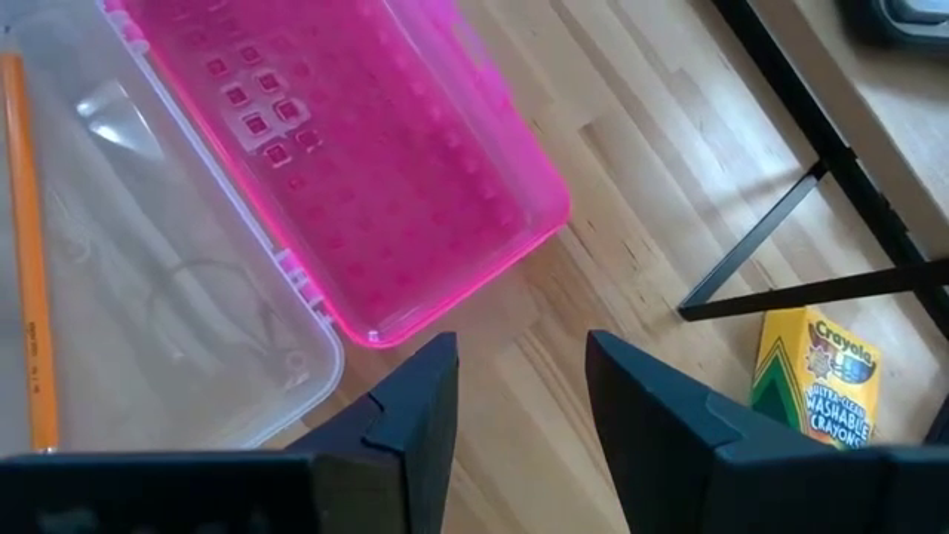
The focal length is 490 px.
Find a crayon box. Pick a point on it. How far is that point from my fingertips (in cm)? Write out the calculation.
Where the fingertips would meet: at (530, 352), depth ≈ 10.9 cm
Crayon box: at (816, 370), depth ≈ 29.5 cm
Ahead = object depth − fingertip depth = 29.5 − 10.9 = 18.6 cm
Right of the fingertips ≈ 19.5 cm
Down from the fingertips ≈ 4.3 cm
Total distance = √(ahead² + right² + down²) = √(18.6² + 19.5² + 4.3²) = 27.3 cm
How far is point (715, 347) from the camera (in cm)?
31.0
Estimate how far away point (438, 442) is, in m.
0.079
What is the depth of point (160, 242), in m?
0.214
